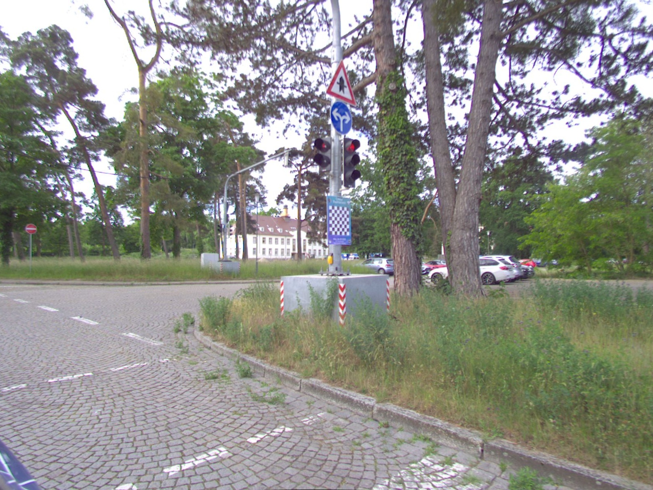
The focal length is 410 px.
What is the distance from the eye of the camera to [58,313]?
10.6 m

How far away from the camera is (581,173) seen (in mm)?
23619

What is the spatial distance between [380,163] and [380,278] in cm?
391

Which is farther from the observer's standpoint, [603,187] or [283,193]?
[283,193]

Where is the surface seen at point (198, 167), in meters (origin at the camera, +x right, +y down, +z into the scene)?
(-11.30, -6.64, 35.56)

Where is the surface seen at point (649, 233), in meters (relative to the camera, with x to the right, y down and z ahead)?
(17.93, -0.60, 23.09)

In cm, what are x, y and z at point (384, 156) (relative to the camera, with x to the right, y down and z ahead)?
(138, -207, 983)

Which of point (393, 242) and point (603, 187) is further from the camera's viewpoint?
point (603, 187)

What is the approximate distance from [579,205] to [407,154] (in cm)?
2601

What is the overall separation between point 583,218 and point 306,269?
18382 mm

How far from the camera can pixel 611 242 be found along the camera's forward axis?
27.9 m

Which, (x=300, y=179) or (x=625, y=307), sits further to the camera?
(x=300, y=179)

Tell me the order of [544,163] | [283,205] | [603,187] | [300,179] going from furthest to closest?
[283,205] → [300,179] → [603,187] → [544,163]

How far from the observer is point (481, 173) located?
1000 centimetres

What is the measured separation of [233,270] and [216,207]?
42.0 metres

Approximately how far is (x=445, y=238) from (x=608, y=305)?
158 inches

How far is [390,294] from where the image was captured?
7.39m

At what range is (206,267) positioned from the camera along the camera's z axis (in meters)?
27.5

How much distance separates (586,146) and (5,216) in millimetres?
34452

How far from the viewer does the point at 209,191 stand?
119ft

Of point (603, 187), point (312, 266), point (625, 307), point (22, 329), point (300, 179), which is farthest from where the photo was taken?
point (300, 179)

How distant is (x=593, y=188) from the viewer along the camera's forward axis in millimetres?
25034

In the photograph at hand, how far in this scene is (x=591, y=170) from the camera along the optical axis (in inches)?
1070
